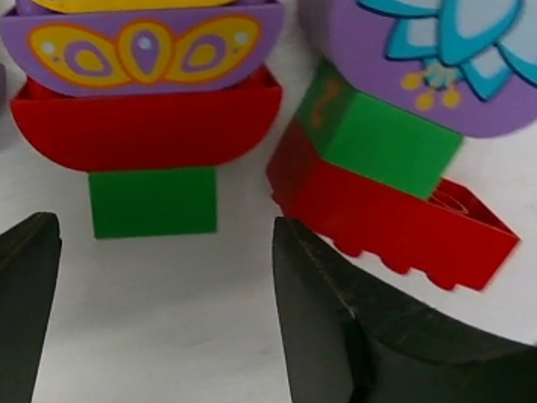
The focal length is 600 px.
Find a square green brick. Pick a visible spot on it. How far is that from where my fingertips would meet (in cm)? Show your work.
Where the fingertips would meet: at (163, 229), depth ≈ 14.9 cm
Square green brick: at (386, 144), depth ≈ 15.2 cm
Ahead = object depth − fingertip depth = 15.2 − 14.9 = 0.3 cm
Right of the fingertips ≈ 5.7 cm
Down from the fingertips ≈ -2.1 cm
Total distance = √(ahead² + right² + down²) = √(0.3² + 5.7² + (-2.1)²) = 6.1 cm
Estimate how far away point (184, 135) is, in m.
0.15
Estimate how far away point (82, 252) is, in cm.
19.5
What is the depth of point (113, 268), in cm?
19.8
